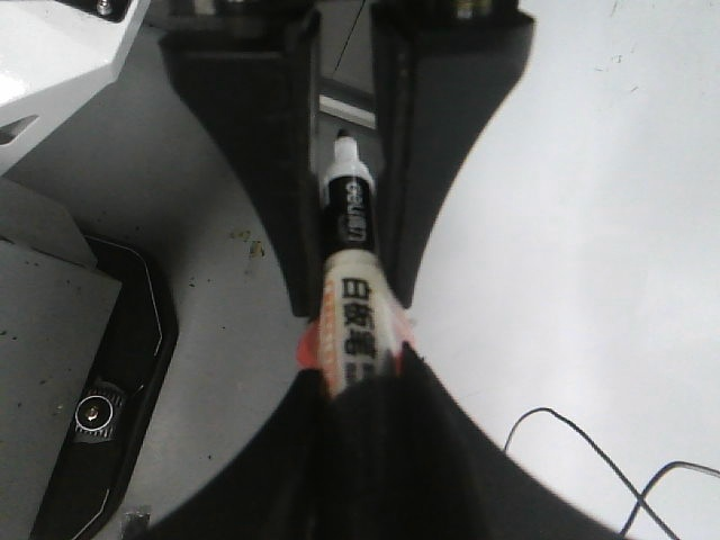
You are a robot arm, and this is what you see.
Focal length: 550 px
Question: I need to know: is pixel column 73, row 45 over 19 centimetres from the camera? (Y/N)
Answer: Y

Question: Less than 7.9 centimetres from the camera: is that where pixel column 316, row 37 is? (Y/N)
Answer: N

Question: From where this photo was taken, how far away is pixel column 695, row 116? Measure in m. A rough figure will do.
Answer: 0.33 metres

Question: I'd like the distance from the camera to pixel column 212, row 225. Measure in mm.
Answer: 1109 millimetres

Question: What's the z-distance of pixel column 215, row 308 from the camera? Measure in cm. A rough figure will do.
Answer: 107 centimetres

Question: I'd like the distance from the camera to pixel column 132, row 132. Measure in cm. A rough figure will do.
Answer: 112 centimetres

